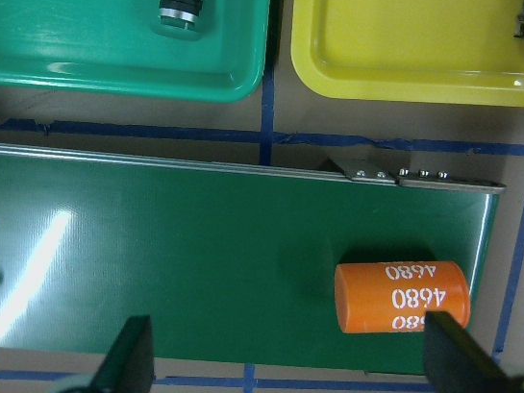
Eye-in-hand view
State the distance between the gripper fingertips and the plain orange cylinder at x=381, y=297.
That's about 5.5 in.
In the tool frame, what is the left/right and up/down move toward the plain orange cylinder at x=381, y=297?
Move the gripper 2.7 in right and 1.6 in down.
